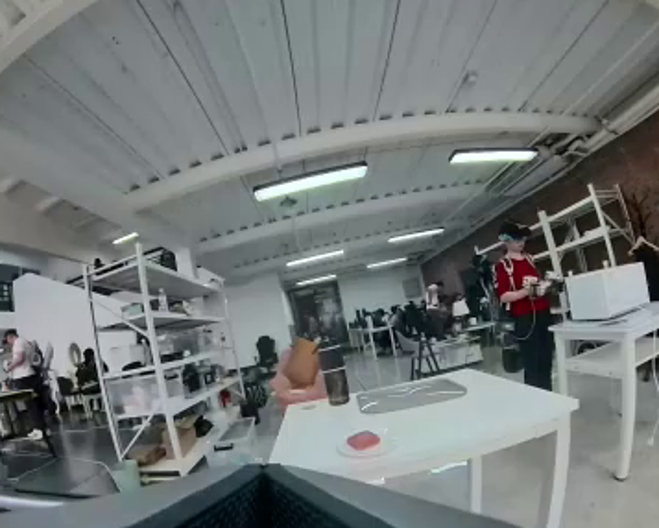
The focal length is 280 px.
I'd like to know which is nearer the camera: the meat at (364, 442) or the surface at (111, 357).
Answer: The meat at (364, 442).
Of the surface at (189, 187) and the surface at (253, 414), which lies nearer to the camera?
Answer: The surface at (189, 187).
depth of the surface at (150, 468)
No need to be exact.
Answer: Around 1.6 metres.
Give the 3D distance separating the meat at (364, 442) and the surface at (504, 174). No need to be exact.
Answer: Around 4.9 metres.
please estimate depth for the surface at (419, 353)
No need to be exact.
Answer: Around 3.5 metres.
